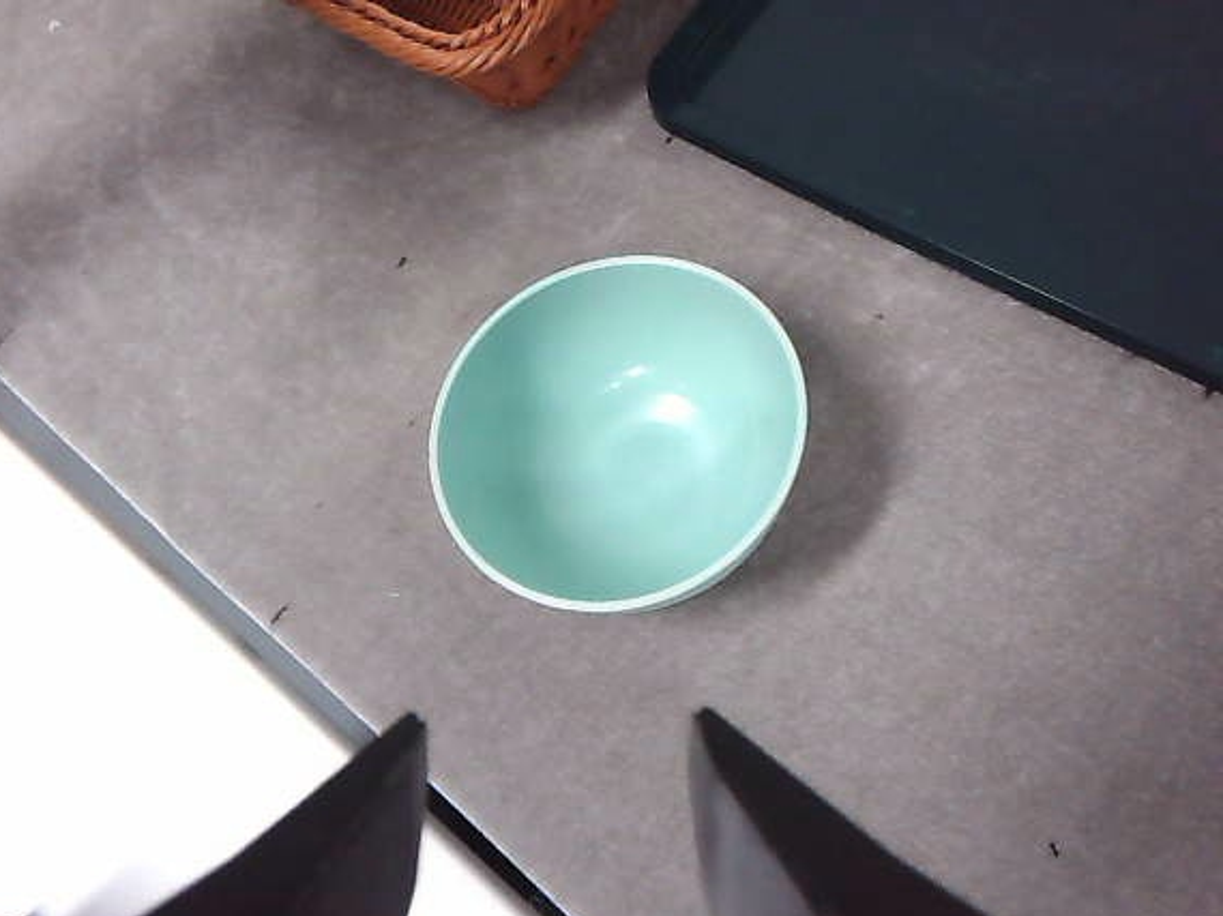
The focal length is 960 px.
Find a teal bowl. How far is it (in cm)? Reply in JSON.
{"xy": [619, 423], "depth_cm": 35.9}
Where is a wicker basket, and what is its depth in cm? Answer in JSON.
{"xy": [505, 48], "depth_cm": 35.9}
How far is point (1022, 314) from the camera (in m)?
0.331
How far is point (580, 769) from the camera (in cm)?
32.5
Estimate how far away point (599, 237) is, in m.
0.393
